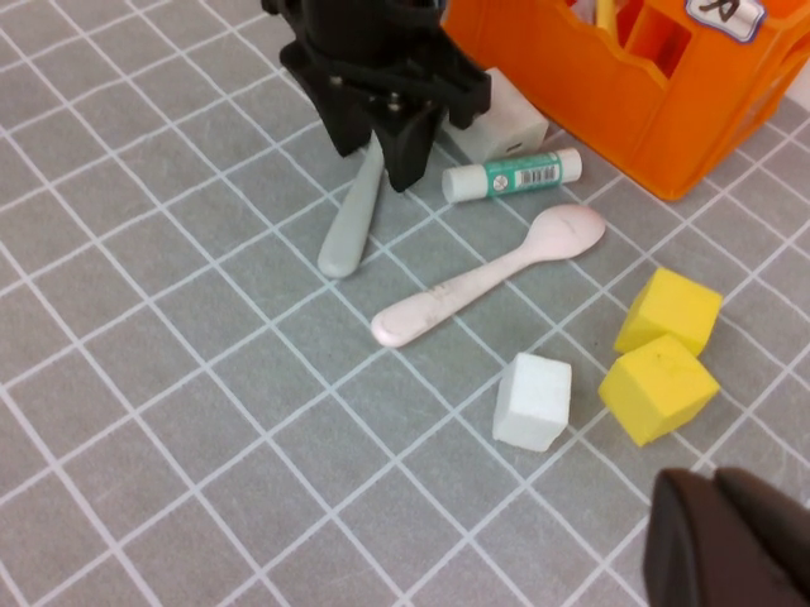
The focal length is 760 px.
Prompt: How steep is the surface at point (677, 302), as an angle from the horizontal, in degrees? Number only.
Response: 2

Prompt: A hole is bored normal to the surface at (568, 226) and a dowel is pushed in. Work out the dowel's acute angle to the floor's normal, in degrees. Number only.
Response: 5

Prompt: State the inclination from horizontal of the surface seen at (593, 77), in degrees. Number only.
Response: 89

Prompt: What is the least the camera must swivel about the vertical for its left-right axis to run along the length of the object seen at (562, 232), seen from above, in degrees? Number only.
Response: 33

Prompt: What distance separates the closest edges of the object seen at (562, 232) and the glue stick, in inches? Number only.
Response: 0.6

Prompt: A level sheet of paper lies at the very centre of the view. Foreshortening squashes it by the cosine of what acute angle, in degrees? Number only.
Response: 33

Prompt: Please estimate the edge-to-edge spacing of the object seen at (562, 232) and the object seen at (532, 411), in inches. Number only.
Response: 1.9

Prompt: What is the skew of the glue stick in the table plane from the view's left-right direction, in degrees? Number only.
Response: 19

